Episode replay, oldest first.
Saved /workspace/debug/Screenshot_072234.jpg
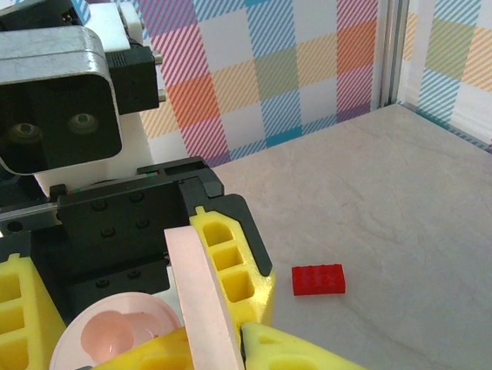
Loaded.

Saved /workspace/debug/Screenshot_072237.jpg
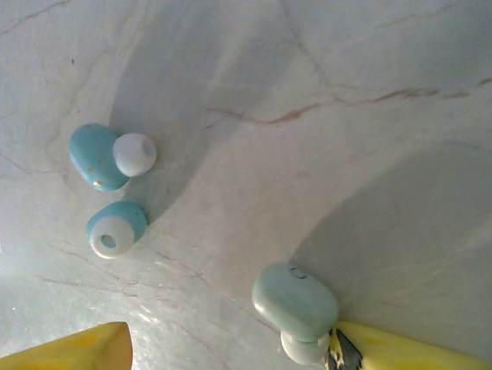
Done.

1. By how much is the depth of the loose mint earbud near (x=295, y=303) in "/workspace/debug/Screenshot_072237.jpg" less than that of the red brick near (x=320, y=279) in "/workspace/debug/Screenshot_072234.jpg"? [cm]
34.0
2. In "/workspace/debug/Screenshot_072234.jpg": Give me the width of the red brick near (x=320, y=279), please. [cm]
3.8
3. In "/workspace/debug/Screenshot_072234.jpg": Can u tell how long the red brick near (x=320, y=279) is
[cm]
6.5
